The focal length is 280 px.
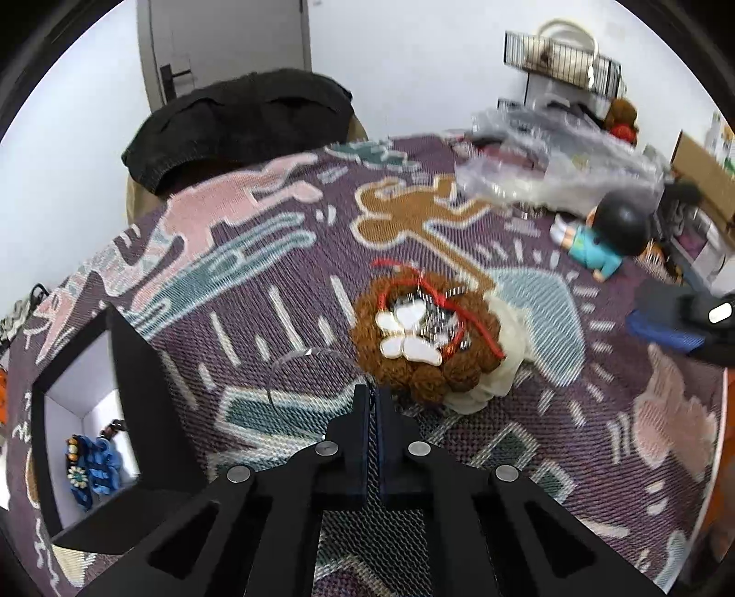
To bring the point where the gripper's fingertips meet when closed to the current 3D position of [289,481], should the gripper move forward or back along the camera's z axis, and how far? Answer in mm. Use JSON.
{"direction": "back", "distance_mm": 70}

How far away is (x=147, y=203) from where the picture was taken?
1.126 feet

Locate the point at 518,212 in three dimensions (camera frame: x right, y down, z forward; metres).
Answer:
(0.166, -0.119, 0.268)

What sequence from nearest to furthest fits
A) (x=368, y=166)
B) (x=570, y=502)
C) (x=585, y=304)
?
(x=570, y=502) < (x=585, y=304) < (x=368, y=166)

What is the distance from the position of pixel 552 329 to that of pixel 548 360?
2.7 cm

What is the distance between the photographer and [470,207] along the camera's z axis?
0.877 feet

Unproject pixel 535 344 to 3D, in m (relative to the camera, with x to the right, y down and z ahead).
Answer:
(0.110, 0.017, 0.165)

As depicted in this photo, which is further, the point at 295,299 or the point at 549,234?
the point at 549,234

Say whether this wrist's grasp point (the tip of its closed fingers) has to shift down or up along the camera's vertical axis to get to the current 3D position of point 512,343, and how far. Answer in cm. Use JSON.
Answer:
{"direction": "up", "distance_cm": 2.2}

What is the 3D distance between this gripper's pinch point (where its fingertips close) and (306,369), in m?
0.05

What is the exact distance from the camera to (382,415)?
0.312 ft

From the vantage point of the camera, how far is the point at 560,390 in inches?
5.64

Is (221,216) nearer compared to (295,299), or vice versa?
(295,299)

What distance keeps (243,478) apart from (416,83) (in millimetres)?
1142

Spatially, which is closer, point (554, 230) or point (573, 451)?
point (573, 451)

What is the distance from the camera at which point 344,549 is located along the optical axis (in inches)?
3.86

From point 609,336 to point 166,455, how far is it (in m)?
0.29

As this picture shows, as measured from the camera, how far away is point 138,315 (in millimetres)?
188

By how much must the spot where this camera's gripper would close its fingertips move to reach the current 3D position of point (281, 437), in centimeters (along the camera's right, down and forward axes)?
(-4.6, 2.7, 0.3)

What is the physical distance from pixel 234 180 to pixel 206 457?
30.7cm

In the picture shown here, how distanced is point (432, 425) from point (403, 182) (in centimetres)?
27.0

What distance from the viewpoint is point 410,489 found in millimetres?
63

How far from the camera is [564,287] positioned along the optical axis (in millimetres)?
196

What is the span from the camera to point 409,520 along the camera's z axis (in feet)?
0.35

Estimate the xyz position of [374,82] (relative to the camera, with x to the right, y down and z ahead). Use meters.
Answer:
(0.019, -0.992, 0.875)

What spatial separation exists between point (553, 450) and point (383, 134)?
4.178ft

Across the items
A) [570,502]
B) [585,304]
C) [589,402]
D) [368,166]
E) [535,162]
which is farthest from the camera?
[368,166]
